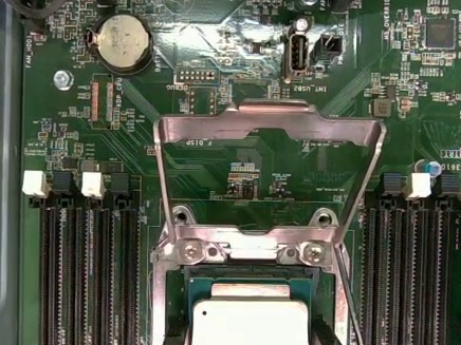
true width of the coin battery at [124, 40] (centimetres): 2.4
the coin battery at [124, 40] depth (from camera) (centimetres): 15.6
